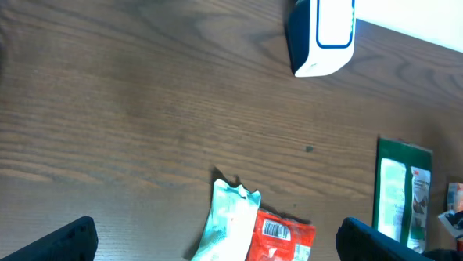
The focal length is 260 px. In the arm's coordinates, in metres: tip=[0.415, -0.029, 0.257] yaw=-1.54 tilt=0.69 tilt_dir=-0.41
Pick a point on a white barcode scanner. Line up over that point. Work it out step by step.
White barcode scanner: pixel (321, 23)
Where the gripper would land: (148, 195)
Offset right in the picture ≈ 0.232 m
Offset up in the picture ≈ 0.253 m
Picture right, in the arm's axes = (cos(yaw), sin(yaw)) = (cos(-1.54), sin(-1.54)) = (0.031, -1.000)
Picture up, in the arm's axes = (-sin(yaw), cos(yaw)) = (1.000, 0.031)
Move = offset right · picture right + offset up · picture up = 0.232 · (0.031, -1.000) + 0.253 · (1.000, 0.031) = (0.260, -0.224) m
Target = tip + move = (0.415, -0.029) + (0.260, -0.224) = (0.675, -0.253) m
Distance to move = √(0.260² + (-0.224)²) = 0.343 m
Lined up to begin with (within 0.02 m)? 0.343 ≥ 0.02, so no
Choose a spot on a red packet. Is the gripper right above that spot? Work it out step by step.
Red packet: pixel (283, 236)
Where the gripper would land: (148, 195)
Offset right in the picture ≈ 0.188 m
Offset up in the picture ≈ -0.059 m
Picture right, in the arm's axes = (cos(yaw), sin(yaw)) = (cos(-1.54), sin(-1.54)) = (0.031, -1.000)
Picture up, in the arm's axes = (-sin(yaw), cos(yaw)) = (1.000, 0.031)
Move = offset right · picture right + offset up · picture up = 0.188 · (0.031, -1.000) + (-0.059) · (1.000, 0.031) = (-0.053, -0.190) m
Target = tip + move = (0.415, -0.029) + (-0.053, -0.190) = (0.362, -0.219) m
Distance to move = √((-0.053)² + (-0.190)²) = 0.197 m
Lined up (within 0.02 m)? 0.197 ≥ 0.02, so no
